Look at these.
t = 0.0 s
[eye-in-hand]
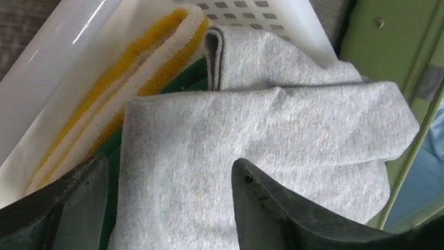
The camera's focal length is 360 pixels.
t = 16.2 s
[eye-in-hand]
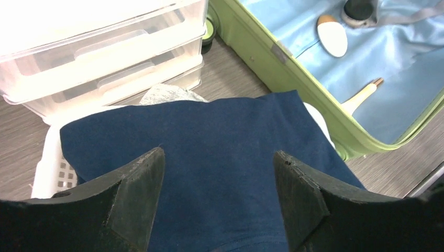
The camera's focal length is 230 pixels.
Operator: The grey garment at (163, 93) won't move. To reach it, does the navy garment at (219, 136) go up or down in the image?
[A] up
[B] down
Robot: [A] up
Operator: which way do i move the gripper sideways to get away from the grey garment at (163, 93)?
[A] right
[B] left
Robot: [A] right
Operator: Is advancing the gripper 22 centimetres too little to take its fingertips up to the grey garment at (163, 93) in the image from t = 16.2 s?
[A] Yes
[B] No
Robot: [B] No
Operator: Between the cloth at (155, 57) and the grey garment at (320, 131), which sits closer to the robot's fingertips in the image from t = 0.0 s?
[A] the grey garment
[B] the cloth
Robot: [B] the cloth
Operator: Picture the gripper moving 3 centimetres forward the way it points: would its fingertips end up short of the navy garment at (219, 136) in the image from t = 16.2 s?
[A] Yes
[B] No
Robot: [A] Yes
